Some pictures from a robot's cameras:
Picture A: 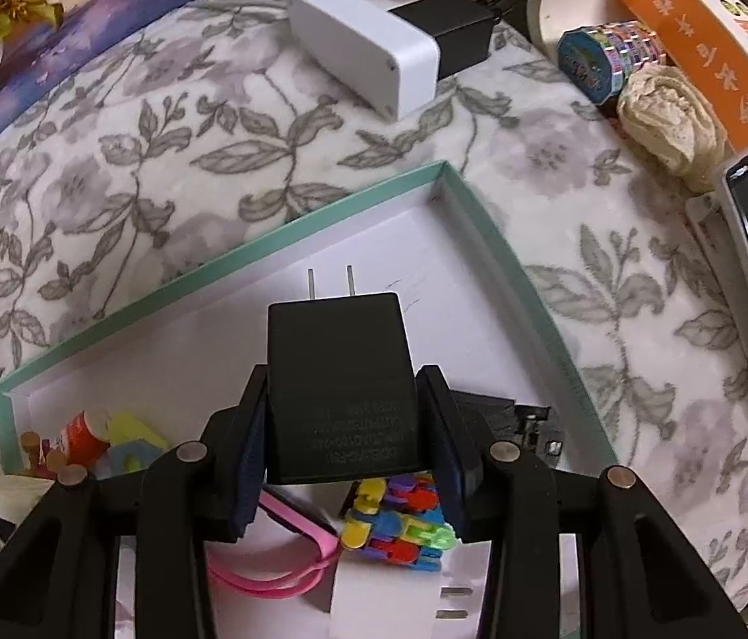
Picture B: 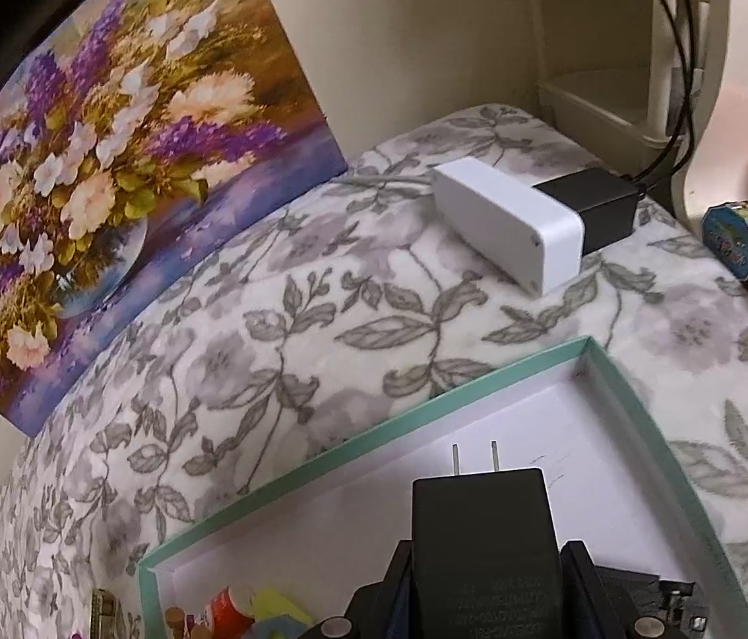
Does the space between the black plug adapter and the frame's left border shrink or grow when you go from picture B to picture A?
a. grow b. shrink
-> b
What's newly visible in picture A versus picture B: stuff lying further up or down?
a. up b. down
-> b
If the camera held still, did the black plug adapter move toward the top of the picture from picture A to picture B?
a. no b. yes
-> a
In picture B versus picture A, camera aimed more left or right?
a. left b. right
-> a
